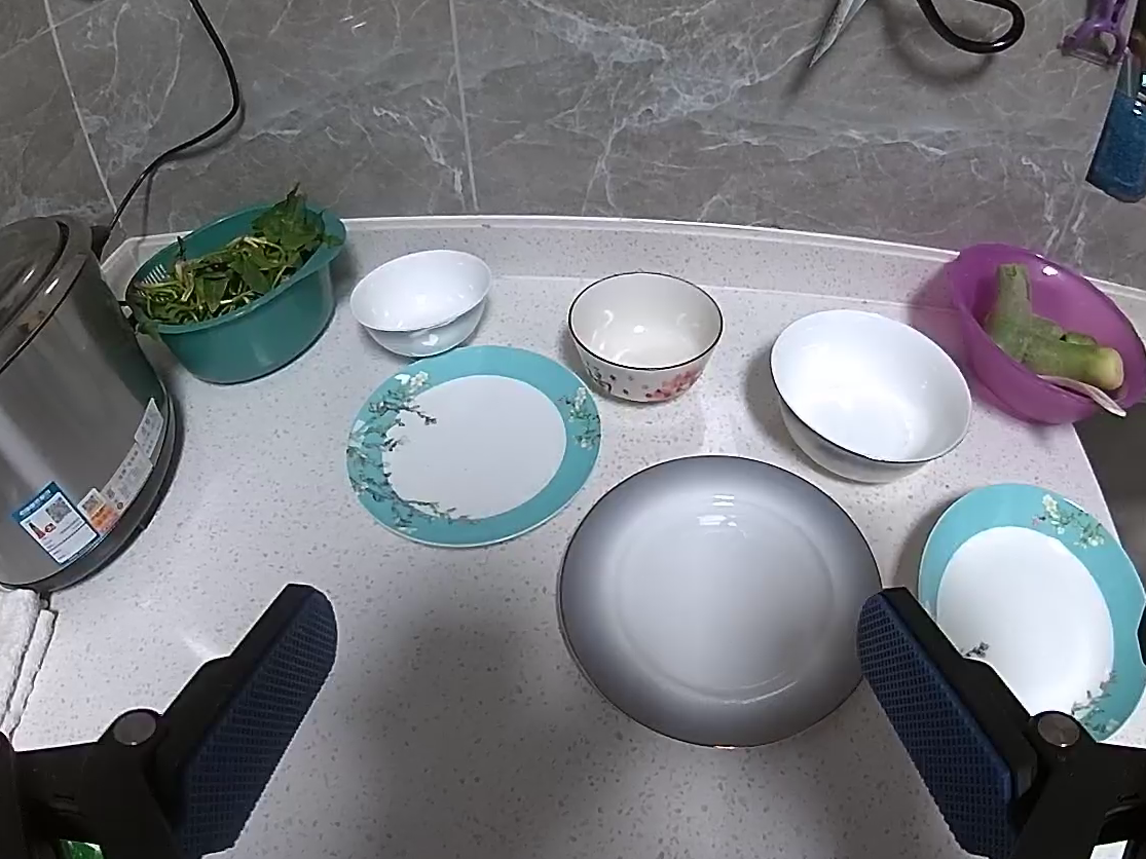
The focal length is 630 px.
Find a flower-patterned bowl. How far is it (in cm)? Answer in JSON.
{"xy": [643, 350], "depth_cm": 49.4}
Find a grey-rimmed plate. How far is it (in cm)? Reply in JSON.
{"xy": [718, 597], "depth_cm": 35.3}
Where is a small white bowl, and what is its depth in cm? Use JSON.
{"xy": [420, 301], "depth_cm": 50.5}
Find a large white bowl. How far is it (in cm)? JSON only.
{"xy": [867, 397], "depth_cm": 46.6}
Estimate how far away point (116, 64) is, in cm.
40.5
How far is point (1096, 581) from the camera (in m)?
0.334
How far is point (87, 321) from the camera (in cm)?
30.9
